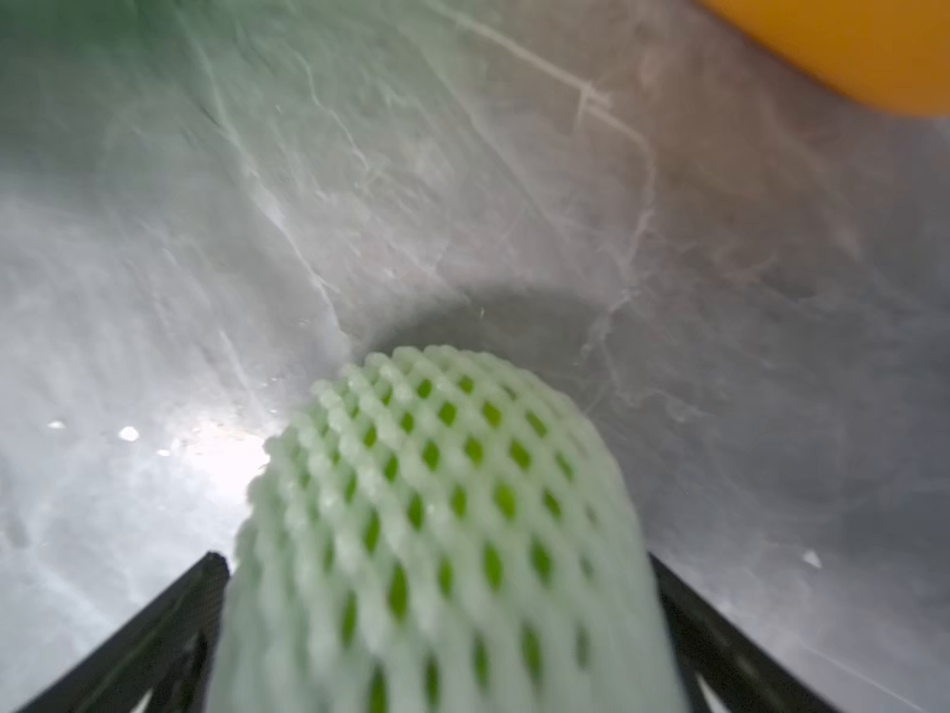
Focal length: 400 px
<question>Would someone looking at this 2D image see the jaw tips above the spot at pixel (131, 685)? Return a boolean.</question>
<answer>True</answer>
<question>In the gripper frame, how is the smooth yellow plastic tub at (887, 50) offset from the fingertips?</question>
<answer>Right by 10.5 centimetres / up by 10.4 centimetres / forward by 4.6 centimetres</answer>
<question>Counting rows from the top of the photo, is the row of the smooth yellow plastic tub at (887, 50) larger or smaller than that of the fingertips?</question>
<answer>Smaller</answer>
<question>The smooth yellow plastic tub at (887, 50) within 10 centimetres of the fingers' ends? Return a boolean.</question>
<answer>False</answer>
